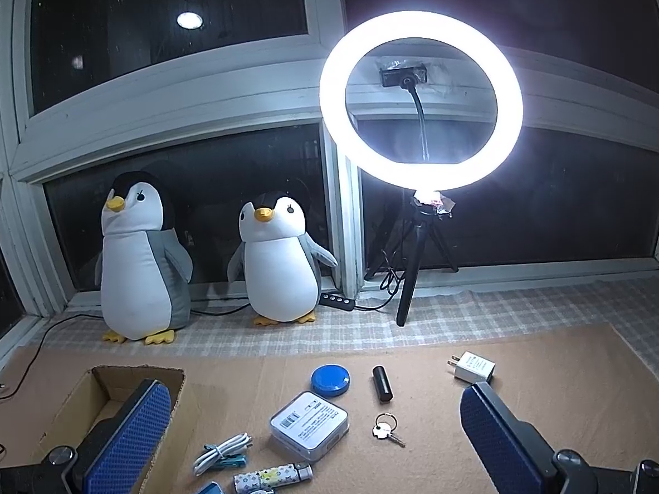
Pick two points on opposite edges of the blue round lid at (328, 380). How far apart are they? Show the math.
Actual size ≈ 4.9 cm
Endpoints: (311, 380), (349, 380)
Apparent size = 349 - 311 = 38 px
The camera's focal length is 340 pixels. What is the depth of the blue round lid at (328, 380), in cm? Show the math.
Distance from the camera = focal length × actual size / apparent size = 340 × 4.9 / 38 = 43.8 cm
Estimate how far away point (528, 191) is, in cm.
56.0
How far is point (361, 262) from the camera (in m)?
0.61
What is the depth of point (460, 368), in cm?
41.1
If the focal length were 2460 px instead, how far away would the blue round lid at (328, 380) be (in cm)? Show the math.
Distance from the camera = focal length × actual size / apparent size = 2460 × 4.9 / 38 = 317.2 cm
